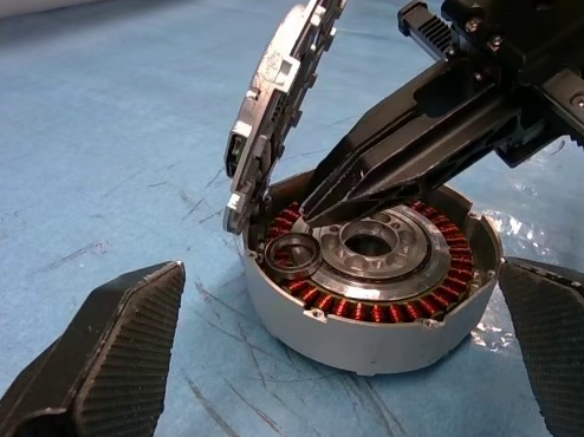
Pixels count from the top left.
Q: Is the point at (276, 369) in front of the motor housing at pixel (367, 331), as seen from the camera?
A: no
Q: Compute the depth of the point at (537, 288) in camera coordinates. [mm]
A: 85 mm
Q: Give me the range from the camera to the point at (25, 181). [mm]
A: 249 mm
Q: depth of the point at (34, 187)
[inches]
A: 9.6 in
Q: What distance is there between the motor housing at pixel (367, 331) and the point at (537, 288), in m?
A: 0.057 m
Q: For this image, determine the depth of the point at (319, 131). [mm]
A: 307 mm
